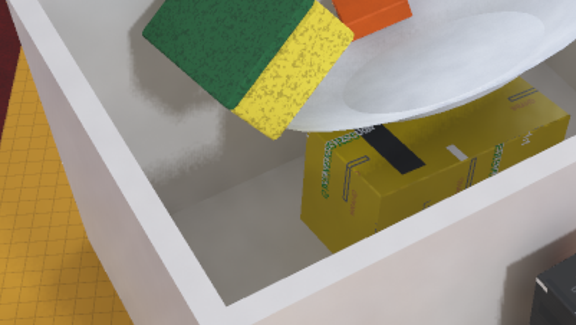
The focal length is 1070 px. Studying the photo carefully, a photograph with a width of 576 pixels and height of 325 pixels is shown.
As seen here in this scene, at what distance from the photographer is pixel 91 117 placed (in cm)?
50.7

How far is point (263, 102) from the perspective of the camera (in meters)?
0.531

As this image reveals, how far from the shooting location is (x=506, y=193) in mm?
457

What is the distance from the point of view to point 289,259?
2.338 ft

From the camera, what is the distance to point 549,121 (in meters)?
0.588

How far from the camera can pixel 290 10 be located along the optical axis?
0.521 metres

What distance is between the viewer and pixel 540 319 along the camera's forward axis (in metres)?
0.490

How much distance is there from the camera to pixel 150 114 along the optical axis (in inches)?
26.53
